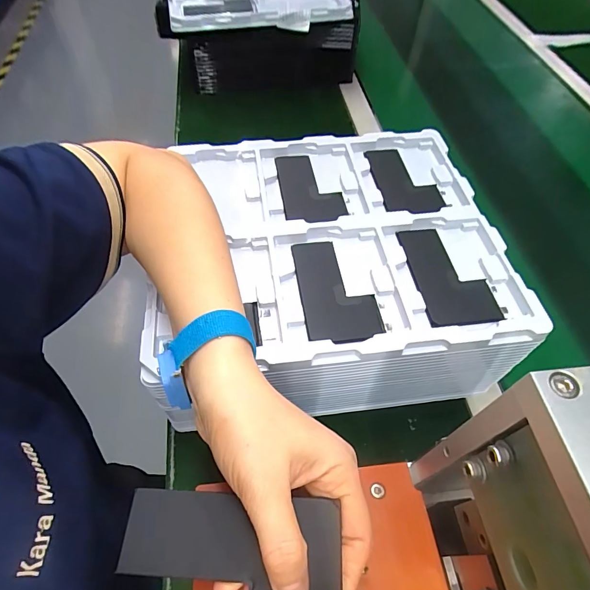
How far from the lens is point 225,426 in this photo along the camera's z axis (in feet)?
0.579

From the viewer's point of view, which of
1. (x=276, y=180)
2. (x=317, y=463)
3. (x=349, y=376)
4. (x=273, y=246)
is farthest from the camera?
(x=276, y=180)

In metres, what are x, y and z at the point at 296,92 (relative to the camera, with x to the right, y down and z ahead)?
(0.003, -0.394, 0.800)

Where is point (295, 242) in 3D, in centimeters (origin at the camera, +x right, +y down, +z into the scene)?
(0.0, -4.7, 35.8)

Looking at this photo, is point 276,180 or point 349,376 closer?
point 349,376

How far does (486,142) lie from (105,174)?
2.618ft

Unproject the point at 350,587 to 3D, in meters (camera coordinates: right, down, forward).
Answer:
(0.026, 0.135, 0.162)

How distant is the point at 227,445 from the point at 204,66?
0.769m

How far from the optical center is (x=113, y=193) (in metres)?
0.277

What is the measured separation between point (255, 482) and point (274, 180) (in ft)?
1.075

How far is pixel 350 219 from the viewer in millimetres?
372

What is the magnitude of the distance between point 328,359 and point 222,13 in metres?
0.547

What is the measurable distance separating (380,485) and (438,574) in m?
0.054

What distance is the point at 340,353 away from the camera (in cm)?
28.5

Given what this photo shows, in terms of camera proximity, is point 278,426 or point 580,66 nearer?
point 278,426

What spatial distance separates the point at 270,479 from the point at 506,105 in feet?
2.688

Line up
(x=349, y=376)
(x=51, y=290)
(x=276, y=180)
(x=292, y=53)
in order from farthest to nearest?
(x=292, y=53), (x=276, y=180), (x=349, y=376), (x=51, y=290)

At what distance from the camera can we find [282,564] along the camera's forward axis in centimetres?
14.9

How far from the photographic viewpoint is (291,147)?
0.433 metres

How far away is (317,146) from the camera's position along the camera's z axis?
1.453 ft

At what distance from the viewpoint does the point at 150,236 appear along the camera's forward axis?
0.834 ft

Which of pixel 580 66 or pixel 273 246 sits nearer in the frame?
pixel 273 246

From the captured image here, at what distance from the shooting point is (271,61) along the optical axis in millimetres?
740
